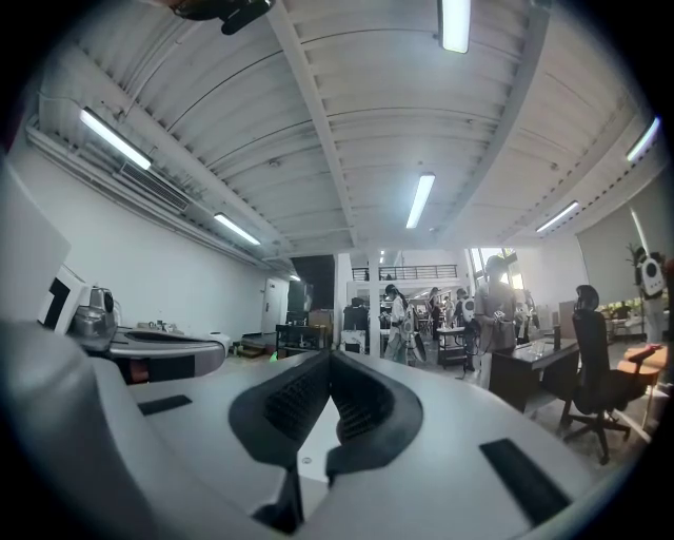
Report the depth value at pixel <270, 234>. Give it in m. Leave out the unit.

3.04

Give the depth of pixel <337, 187> relative to the camera. Give it in m. Leave out the unit.

1.87

When you look at this picture and think about how far things are from the camera, which would you say is nearer, pixel <449, 197> or pixel <289, 314>?

pixel <449, 197>

What's the distance between pixel <412, 166> and pixel <289, 314>? Give it in m. Leave out the unit.

3.68

Please compute the straight-line distance between pixel <232, 185> and pixel <449, 197>. Give it in m. Leave out the unit.

3.24

Camera-wise, pixel <301, 231> or pixel <232, 185>, which is closer?

pixel <232, 185>

Distance between pixel <301, 231> and pixel <337, 187> please
Give it in m. Leave out the unit.

1.57

